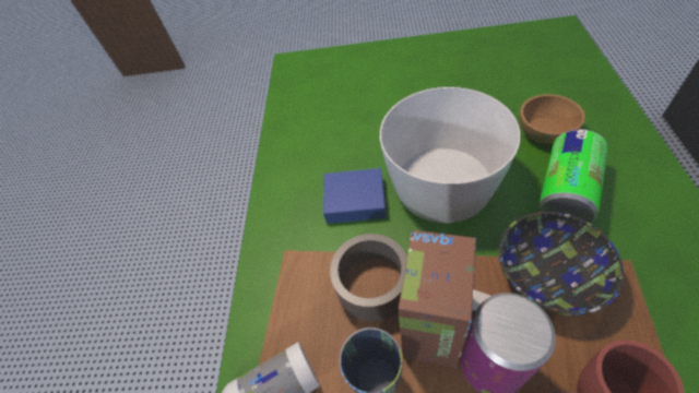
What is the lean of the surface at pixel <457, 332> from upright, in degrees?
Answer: 0
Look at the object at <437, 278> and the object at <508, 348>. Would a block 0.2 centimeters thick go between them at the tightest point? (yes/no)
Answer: Yes
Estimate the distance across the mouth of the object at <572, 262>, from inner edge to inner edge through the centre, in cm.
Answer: 12.3
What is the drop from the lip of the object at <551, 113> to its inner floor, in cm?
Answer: 3.3
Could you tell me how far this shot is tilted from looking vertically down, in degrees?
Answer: 38
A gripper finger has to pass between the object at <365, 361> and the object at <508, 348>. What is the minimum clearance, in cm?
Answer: 6.4
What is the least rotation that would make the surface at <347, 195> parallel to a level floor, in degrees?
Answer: 0
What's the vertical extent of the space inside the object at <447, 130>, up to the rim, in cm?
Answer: 10.5
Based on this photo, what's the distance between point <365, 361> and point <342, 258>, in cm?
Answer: 12.1
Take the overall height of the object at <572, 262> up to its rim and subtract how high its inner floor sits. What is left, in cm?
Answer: 3.6
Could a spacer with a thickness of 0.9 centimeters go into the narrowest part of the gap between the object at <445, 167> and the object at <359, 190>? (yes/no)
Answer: Yes
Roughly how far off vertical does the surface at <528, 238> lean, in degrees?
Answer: 47
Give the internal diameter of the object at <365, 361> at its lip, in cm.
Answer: 5.7
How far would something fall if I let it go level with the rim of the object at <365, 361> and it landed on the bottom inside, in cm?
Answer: 7.5
